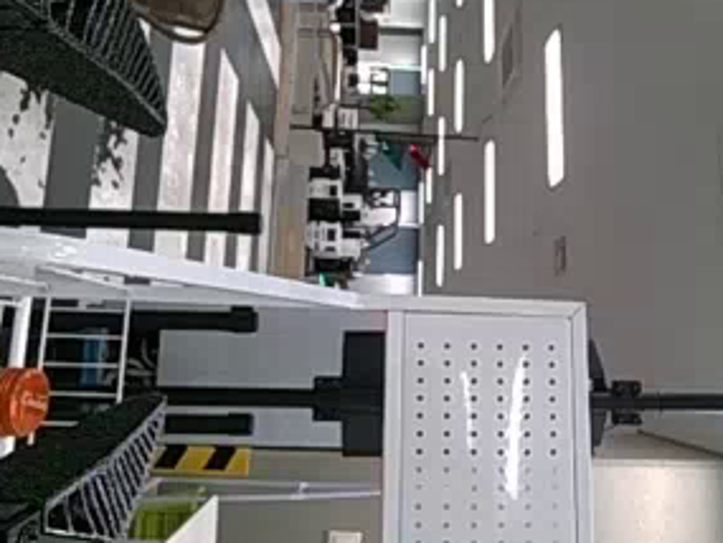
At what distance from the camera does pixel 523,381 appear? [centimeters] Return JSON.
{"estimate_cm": 51.2}

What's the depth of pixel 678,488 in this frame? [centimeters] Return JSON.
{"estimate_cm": 204.8}

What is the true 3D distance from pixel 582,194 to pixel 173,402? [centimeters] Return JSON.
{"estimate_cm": 326.9}

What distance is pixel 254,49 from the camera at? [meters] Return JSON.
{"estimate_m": 5.424}

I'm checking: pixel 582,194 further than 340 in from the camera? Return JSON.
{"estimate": false}

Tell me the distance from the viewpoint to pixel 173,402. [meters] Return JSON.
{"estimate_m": 1.390}

